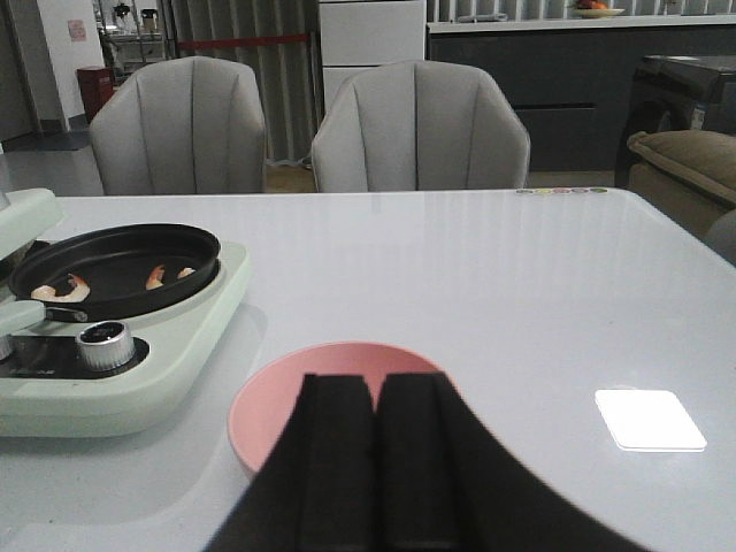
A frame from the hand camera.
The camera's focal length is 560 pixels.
How far is pixel (x=32, y=467) away from pixel (x=129, y=339) in metres? Answer: 0.10 meters
Which of pixel (x=464, y=161) or pixel (x=643, y=135) is the shorter distance from the camera? Answer: Pixel (x=464, y=161)
I'd like the distance from the camera to pixel (x=40, y=393). Use metres. Answer: 0.35 meters
Is pixel (x=652, y=317) nearer to the point the photo was taken from than pixel (x=32, y=467)? Answer: No
i need the depth for pixel (x=129, y=339)
Use metres. Answer: 0.38 meters
I'd like to know the distance between pixel (x=464, y=161) and pixel (x=222, y=457). Use metres. Answer: 1.06 meters
